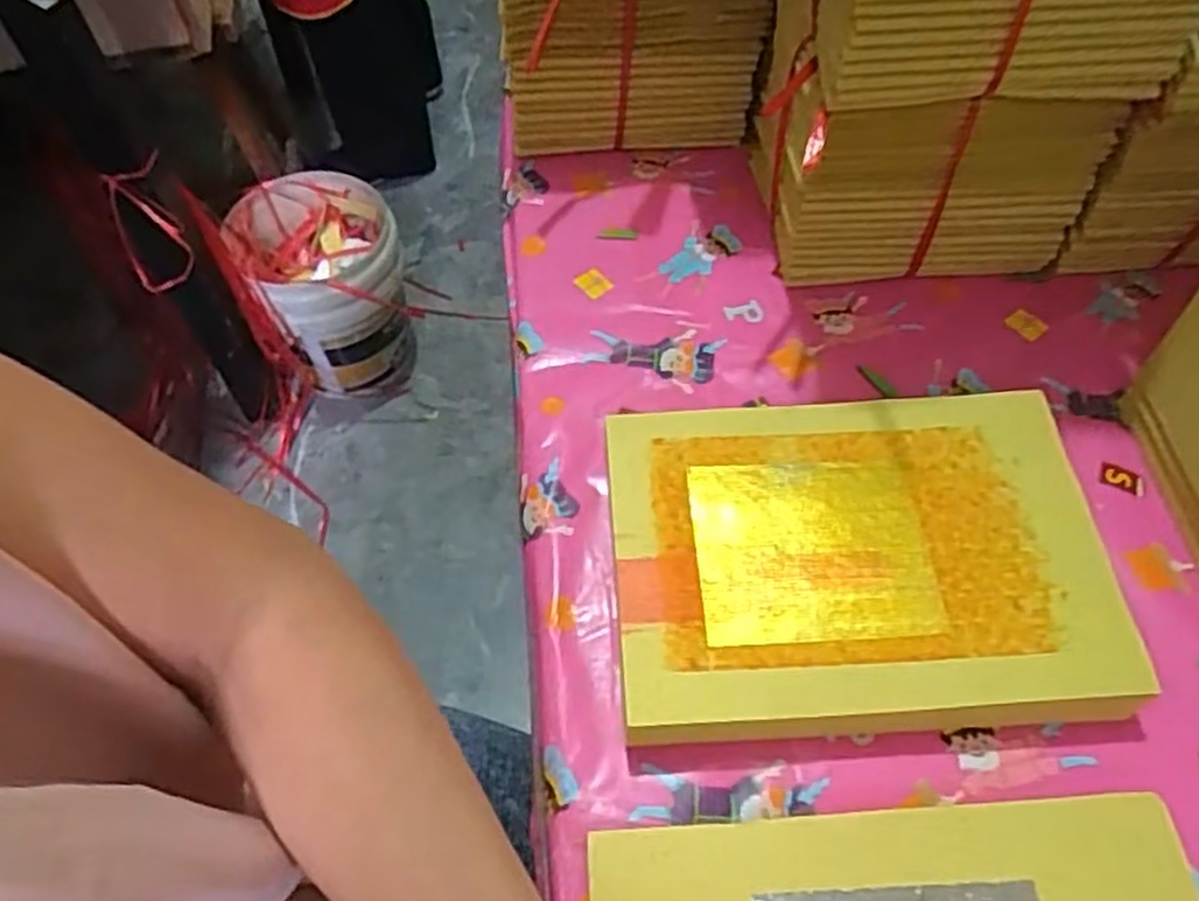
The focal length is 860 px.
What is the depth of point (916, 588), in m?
0.396
